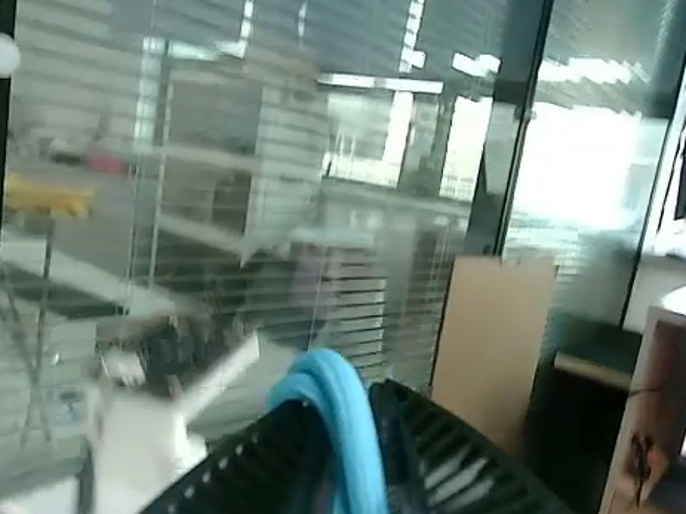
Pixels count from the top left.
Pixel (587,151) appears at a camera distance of 162.8 centimetres.
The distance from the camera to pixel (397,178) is 113.5 centimetres.
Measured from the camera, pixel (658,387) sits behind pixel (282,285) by 25.3 centimetres.
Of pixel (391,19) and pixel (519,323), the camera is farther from pixel (519,323).
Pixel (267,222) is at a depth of 94.7 centimetres.
